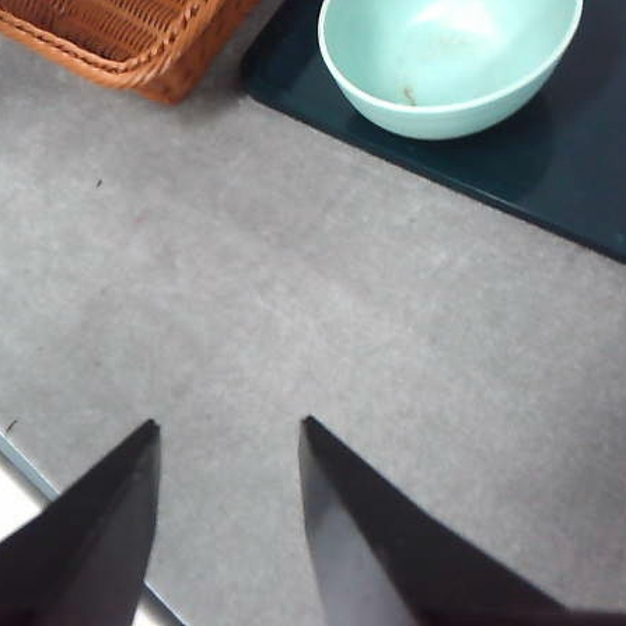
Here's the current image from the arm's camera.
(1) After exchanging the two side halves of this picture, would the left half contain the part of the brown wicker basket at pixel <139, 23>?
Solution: no
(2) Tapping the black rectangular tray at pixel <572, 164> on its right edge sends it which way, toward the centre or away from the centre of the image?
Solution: toward the centre
